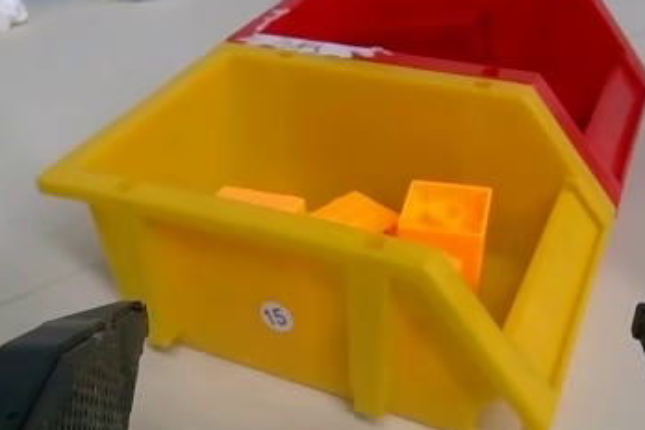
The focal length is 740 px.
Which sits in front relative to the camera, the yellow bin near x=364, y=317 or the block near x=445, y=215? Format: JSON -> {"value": "yellow bin"}
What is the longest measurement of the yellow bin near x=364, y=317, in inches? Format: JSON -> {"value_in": 7.5}
